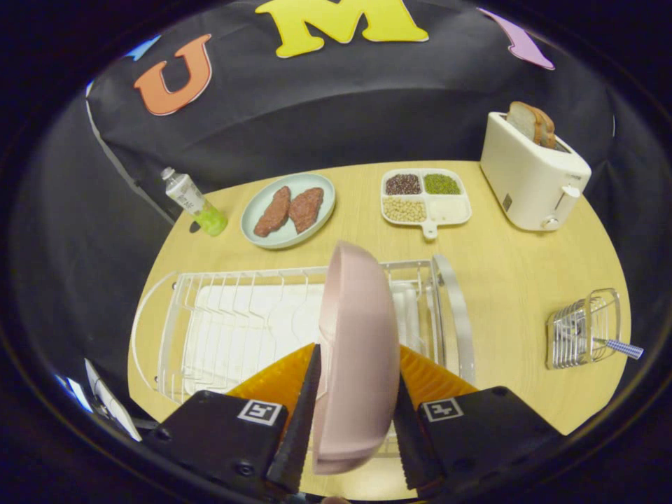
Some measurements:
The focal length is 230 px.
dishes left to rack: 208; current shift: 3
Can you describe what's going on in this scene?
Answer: A gripper is holding a pink bowl over a white wire dish rack on a pale wooden table. Around the rack are a bottle, a plate with two pieces of meat, a divided dish of beans or grains, a toaster with bread in it, and a small wire basket. Behind the table hangs a dark cloth with big colorful letters on it.
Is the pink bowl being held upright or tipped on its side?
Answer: The pink bowl is tipped on its side between the gripper's fingers.
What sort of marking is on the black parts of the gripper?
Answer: Square black-and-white tag patterns
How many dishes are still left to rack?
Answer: There are 208 dishes left to rack.
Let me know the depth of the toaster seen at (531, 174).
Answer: 0.207 m.
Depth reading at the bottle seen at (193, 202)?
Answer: 0.381 m.
